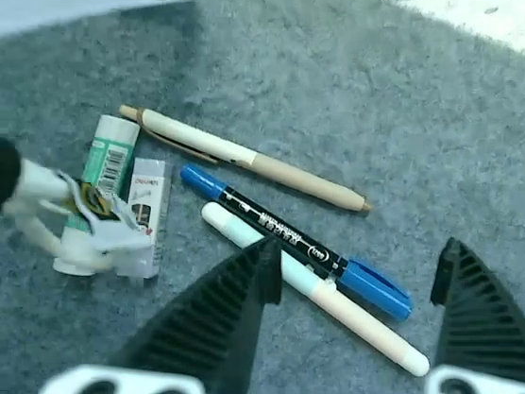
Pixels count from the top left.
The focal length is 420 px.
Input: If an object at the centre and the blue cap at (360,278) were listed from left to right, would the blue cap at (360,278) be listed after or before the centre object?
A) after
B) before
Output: A
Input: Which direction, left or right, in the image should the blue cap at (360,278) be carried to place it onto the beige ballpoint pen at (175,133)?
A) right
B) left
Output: B
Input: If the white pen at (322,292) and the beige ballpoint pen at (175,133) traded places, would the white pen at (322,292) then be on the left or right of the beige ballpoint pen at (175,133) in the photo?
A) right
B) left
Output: B
